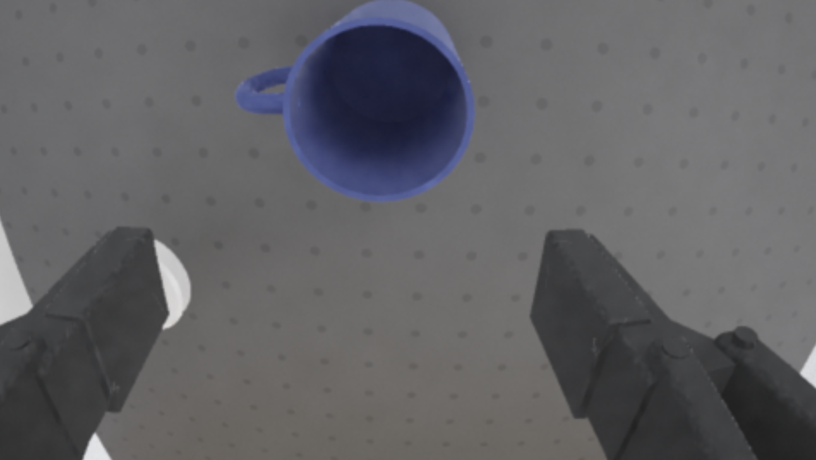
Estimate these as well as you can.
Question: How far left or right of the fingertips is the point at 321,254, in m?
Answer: My estimate is 0.027 meters to the left.

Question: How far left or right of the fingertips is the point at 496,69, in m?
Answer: My estimate is 0.086 meters to the right.

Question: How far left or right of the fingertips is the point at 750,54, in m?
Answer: My estimate is 0.273 meters to the right.

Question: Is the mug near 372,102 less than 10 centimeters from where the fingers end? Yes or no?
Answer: no

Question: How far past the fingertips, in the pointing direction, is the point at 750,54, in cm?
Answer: 19.2 centimeters in the pointing direction.

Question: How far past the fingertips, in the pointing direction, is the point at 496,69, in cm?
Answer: Approx. 21.3 centimeters.

